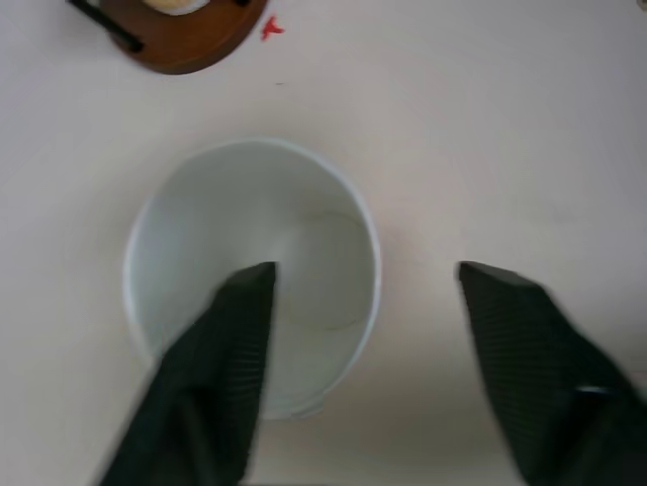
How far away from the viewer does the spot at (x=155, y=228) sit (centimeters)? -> around 11.8 centimetres
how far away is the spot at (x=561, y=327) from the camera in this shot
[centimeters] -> around 6.8 centimetres
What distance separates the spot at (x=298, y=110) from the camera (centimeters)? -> around 19.5 centimetres
